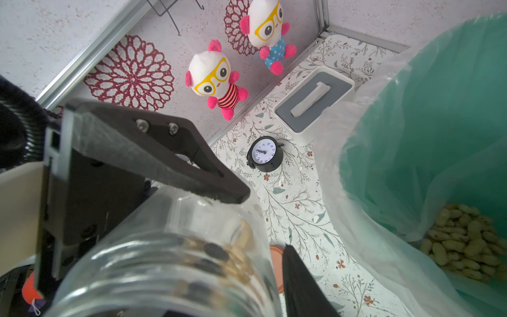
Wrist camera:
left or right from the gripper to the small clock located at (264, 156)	Right
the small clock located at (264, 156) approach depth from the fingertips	36 cm
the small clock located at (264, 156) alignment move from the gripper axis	Right by 3 cm and down by 13 cm
